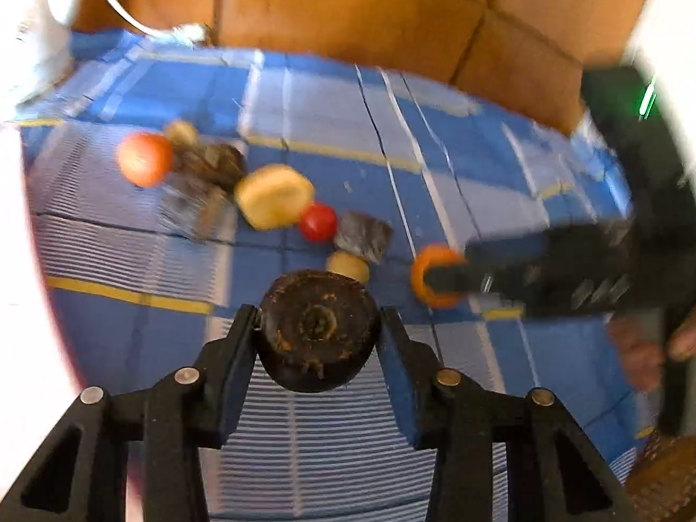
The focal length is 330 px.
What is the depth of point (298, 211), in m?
0.215
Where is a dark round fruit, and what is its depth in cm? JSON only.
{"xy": [317, 316], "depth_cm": 10.4}
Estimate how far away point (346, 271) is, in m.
0.186
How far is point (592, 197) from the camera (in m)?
0.396
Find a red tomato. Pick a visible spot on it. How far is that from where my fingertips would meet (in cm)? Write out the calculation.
Where the fingertips would meet: at (316, 313), depth ≈ 13.1 cm
Red tomato: at (317, 224), depth ≈ 20.4 cm
Forward = object depth - fingertip depth = 20.4 - 13.1 = 7.3 cm
Right of the fingertips ≈ 0.1 cm
Down from the fingertips ≈ -3.7 cm
Distance = √(forward² + right² + down²) = √(7.3² + 0.1² + (-3.7)²) = 8.2 cm
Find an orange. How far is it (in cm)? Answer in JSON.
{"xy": [145, 154], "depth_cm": 18.7}
